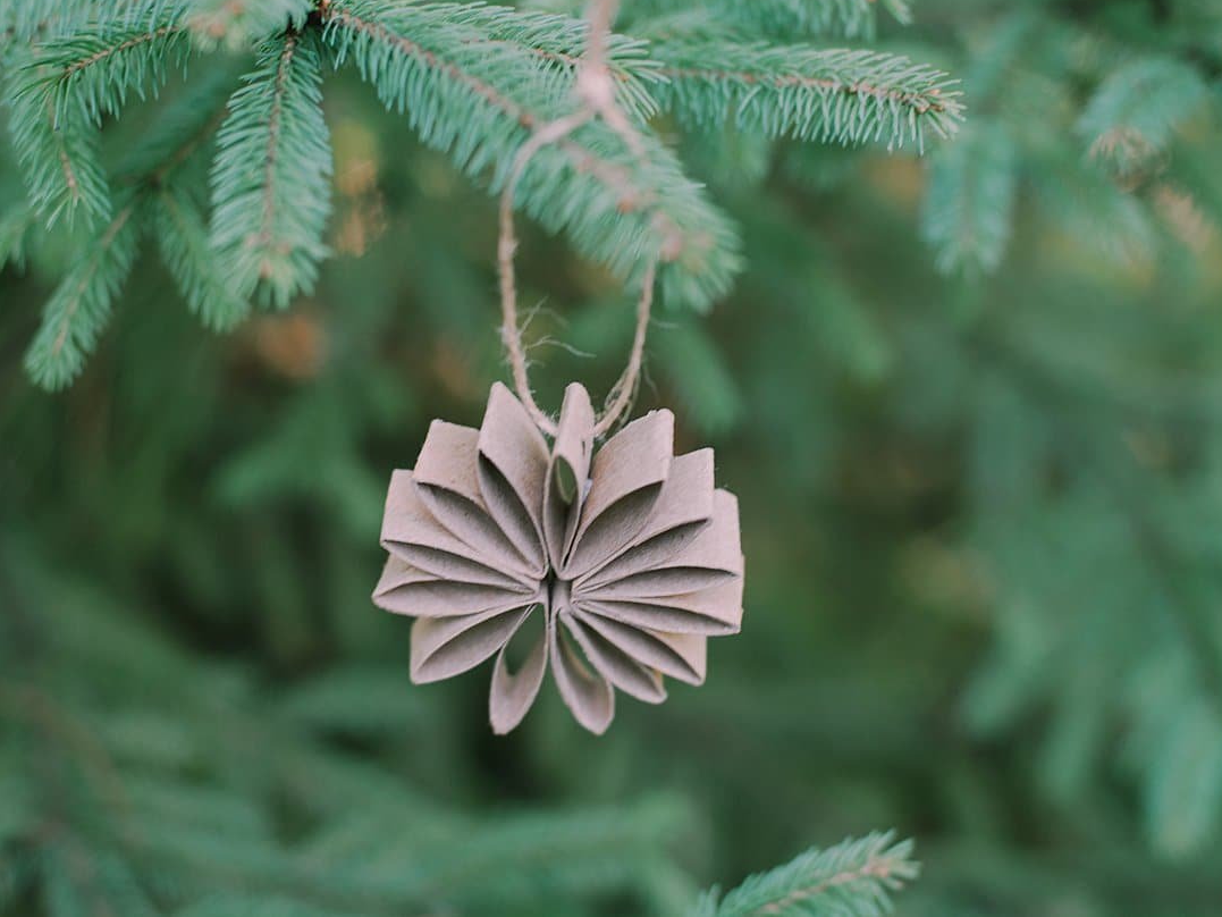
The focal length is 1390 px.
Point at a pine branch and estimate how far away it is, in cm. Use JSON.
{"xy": [506, 115], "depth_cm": 22.2}
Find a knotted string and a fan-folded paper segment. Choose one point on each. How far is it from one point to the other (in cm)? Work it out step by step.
Knotted string: pixel (554, 131), depth ≈ 21.1 cm
Fan-folded paper segment: pixel (562, 556), depth ≈ 24.9 cm
Difference across the image ≈ 6.9 cm
Depth difference = 24.9 - 21.1 = 3.8 cm
Total distance = √(difference across the image² + depth difference²) = √(6.9² + 3.8²) = 7.9 cm
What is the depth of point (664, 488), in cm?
24.5
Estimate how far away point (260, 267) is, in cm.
20.8
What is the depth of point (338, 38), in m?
0.24
